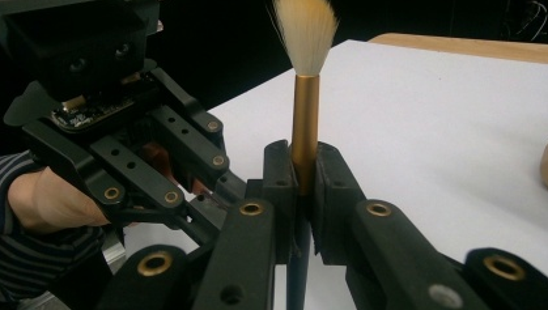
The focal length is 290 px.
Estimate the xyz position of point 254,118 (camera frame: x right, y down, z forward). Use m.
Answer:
(-0.030, -0.055, 0.429)

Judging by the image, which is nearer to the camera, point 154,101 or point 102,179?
point 102,179

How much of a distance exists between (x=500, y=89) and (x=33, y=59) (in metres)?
0.402

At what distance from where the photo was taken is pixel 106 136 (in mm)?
129

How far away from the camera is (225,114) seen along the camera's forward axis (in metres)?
0.469

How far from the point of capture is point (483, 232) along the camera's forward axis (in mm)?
193

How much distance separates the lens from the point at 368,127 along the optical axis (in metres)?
0.328

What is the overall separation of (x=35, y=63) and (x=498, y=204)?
28.4cm

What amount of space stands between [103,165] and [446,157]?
0.267 metres

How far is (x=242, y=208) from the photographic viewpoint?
7.1cm

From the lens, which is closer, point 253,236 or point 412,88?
point 253,236

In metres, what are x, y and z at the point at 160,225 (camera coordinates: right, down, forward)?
(-0.118, 0.073, 0.293)

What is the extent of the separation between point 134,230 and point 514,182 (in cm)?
34.8

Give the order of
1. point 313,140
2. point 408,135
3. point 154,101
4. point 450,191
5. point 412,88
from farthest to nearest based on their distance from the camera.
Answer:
1. point 412,88
2. point 408,135
3. point 450,191
4. point 154,101
5. point 313,140

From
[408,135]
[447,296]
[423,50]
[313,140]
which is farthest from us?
[423,50]

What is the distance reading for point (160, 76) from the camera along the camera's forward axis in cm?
15.5

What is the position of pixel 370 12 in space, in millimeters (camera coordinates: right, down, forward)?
(446, -658, 1303)

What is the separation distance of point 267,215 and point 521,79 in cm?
38.8

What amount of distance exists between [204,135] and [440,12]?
1.501 meters

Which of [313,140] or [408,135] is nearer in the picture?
[313,140]

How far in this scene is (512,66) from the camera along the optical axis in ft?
1.129

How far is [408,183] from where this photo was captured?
246mm

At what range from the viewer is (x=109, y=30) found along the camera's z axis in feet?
0.405
